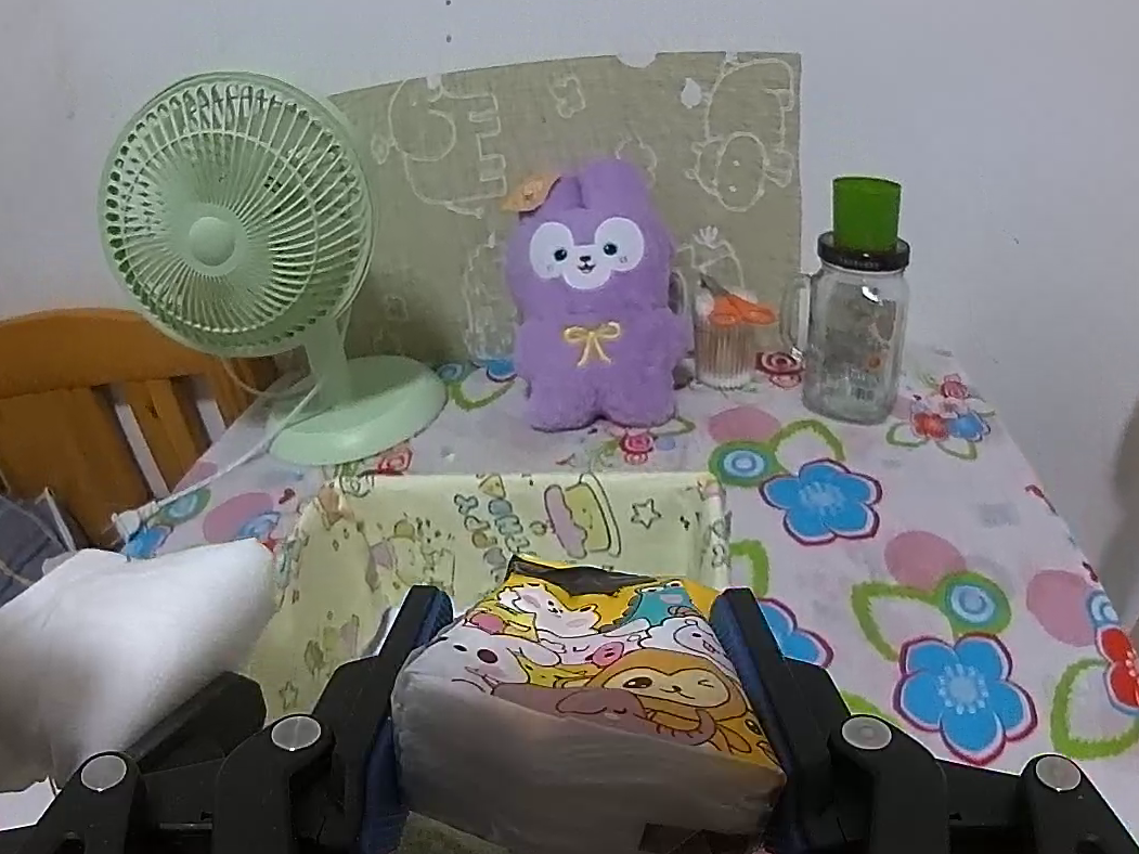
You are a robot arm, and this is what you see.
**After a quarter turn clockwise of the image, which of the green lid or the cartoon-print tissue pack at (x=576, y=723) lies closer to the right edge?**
The green lid

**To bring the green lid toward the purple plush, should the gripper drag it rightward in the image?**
No

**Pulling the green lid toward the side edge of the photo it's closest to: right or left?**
Right

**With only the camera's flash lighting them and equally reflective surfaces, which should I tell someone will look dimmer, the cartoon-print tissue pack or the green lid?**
The green lid

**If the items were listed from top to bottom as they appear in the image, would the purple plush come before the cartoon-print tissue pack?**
Yes

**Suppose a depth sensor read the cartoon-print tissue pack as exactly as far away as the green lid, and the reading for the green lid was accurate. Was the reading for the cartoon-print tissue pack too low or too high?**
Too high

